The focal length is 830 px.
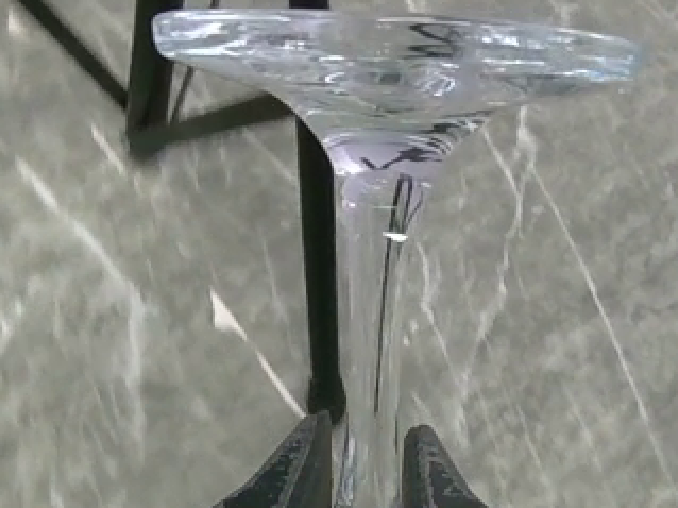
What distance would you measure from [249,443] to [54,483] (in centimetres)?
8.2

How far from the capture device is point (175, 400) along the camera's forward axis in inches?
14.64

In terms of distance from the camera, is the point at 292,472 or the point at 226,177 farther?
the point at 226,177

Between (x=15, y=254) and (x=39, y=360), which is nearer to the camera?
(x=39, y=360)

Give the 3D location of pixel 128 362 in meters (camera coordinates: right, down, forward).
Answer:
(-0.093, 0.049, 0.376)

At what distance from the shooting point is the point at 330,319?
34.5 centimetres

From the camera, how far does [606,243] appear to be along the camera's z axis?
1.620 ft

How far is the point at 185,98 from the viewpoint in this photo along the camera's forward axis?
466 mm

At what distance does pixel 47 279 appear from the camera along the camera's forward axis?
15.30 inches

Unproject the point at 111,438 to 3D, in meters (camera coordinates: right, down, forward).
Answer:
(-0.096, 0.079, 0.356)

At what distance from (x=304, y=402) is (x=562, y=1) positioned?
0.38m

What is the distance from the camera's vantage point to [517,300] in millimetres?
453

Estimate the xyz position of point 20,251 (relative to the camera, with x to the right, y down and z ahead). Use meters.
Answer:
(-0.145, 0.000, 0.393)

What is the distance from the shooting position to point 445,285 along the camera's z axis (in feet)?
1.46

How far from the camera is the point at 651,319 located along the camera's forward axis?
18.54 inches

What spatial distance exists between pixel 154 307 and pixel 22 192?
84mm

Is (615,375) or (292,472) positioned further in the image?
(615,375)

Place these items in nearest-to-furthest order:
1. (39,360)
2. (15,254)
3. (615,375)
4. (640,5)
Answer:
(39,360), (15,254), (615,375), (640,5)

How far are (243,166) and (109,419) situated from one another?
156mm

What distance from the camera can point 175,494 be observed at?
0.35 m

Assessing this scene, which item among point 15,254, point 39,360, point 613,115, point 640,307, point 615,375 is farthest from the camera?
point 613,115

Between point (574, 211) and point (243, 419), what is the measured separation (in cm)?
24.6

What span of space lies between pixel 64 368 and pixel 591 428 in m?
0.26
